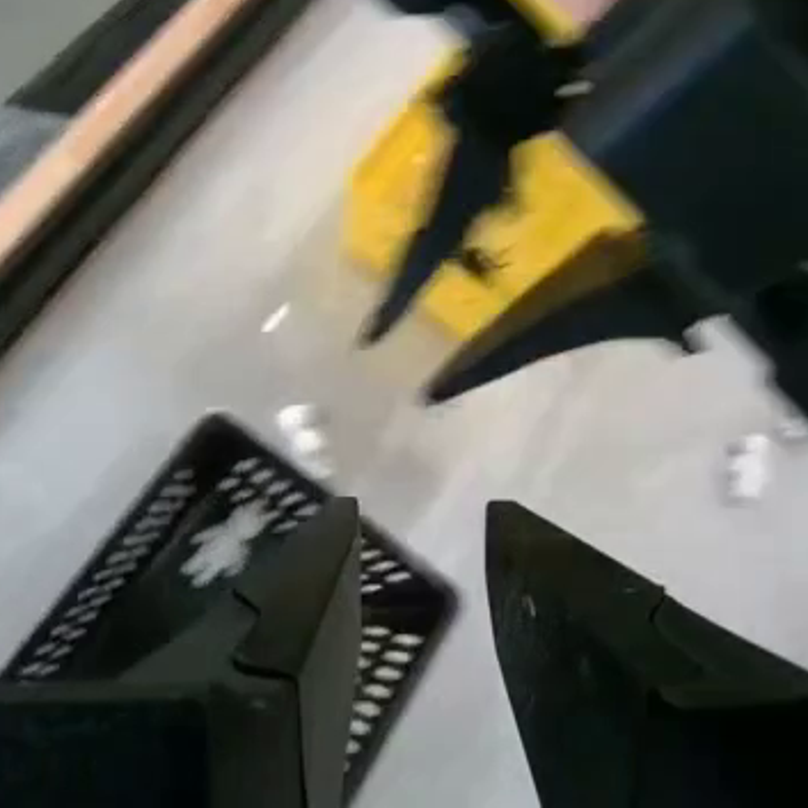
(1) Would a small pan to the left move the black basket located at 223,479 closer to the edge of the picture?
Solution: no
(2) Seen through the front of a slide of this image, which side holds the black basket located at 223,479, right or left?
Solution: left
